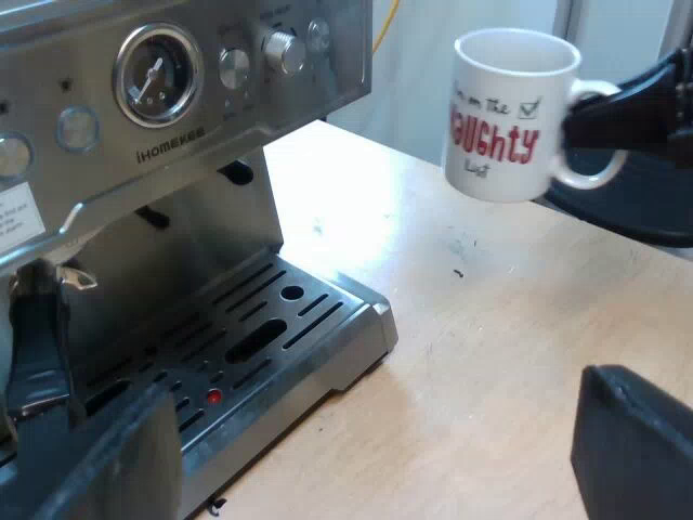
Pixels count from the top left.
From where this photo was taken, how far away is the table seen at (487,358)?
Answer: 54.8 centimetres.
the camera and the drip tray seen at (271,325) more than 100 centimetres apart? Answer yes or no.
Answer: No.
Based on this photo, what's the distance between the spot at (234,416) and the spot at (331,75)?
Answer: 22.2 centimetres.
Could you estimate how far the spot at (195,96) is from the camera?
Answer: 30.9 centimetres.
Depth to the espresso machine seen at (195,98), please.
Answer: 30.9 centimetres.
